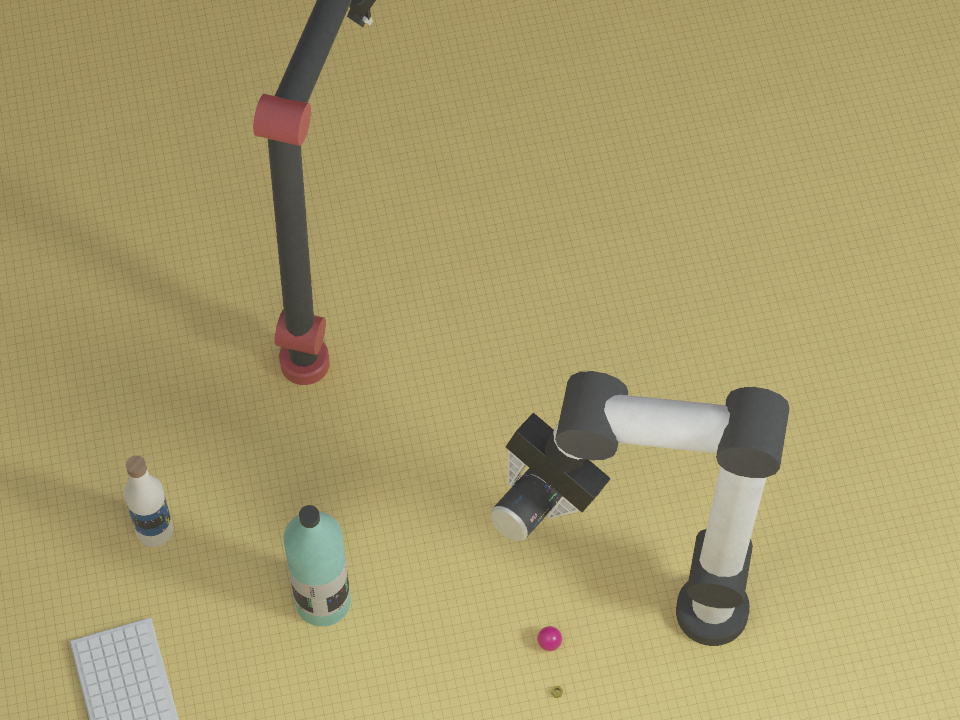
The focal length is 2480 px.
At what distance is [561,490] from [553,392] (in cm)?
54.1

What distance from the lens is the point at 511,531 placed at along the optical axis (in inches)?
142.92

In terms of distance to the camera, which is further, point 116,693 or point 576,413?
point 116,693

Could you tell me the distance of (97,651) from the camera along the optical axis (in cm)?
384.3

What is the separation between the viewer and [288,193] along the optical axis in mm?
3674

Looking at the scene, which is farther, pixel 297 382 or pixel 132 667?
pixel 297 382

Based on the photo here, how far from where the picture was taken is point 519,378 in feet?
13.426

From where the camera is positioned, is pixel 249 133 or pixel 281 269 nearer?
pixel 281 269

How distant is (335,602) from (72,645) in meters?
0.417

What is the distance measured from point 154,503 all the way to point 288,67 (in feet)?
2.360

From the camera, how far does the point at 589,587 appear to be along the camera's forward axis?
12.816ft

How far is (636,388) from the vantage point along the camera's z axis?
408.1 centimetres

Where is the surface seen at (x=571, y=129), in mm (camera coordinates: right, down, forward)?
(160, -402, 4335)

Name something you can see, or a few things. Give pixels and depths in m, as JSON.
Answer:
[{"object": "ball", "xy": [549, 638], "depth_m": 3.824}, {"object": "bottle", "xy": [317, 567], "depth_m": 3.687}]

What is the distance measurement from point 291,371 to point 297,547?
1.558 feet

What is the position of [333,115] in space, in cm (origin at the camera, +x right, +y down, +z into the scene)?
(-25.7, -42.9, 435.5)

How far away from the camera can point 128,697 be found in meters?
3.808

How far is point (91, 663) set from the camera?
3.833 meters
